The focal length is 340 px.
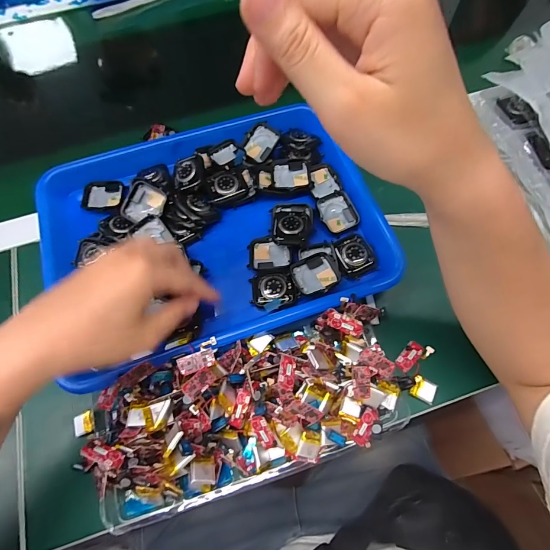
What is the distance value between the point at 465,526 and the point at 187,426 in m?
0.295

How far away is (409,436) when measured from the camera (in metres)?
0.473

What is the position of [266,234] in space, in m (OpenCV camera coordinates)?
(-0.009, -0.041, 0.344)

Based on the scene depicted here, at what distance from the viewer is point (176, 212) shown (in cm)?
34.6

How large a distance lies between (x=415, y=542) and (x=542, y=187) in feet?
1.242

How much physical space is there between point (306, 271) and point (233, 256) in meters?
0.075

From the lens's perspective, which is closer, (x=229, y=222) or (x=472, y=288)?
(x=472, y=288)

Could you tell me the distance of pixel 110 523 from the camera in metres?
0.264

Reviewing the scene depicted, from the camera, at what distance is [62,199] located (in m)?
0.354

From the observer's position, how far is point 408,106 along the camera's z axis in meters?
0.129

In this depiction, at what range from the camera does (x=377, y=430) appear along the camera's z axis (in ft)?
0.911

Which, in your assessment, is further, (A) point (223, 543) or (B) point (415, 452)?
(B) point (415, 452)

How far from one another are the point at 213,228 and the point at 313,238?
0.104 meters

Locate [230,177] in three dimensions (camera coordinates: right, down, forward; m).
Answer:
(-0.047, -0.103, 0.356)

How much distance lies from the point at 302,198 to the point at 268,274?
0.090 meters

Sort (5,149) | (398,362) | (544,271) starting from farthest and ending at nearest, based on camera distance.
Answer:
(5,149) > (398,362) > (544,271)

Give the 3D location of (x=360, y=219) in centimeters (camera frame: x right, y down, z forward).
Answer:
(8.8, -5.7, 34.8)

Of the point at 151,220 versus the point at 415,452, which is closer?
the point at 151,220

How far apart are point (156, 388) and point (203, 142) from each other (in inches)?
10.24

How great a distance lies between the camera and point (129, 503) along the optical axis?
280mm

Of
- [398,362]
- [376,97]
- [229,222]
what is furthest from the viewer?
[229,222]

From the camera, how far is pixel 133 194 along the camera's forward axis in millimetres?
343

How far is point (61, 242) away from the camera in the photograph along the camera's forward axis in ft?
1.097
